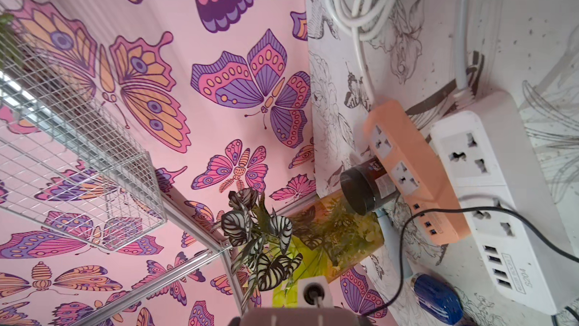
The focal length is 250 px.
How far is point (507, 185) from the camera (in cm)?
17.1
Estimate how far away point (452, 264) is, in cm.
32.3
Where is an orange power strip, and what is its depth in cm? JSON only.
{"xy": [401, 148], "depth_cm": 26.6}
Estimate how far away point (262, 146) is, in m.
0.629
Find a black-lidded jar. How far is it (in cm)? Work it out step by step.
Position in the image: (369, 189)
Opposite edges: (357, 165), (378, 207)
Size in the image = √((378 − 357)² + (207 − 165)²) = 47 px
Real size ≈ 6.4 cm
Depth = focal length × real size ÷ size in the image = 250 × 6.4 ÷ 47 = 34.0 cm
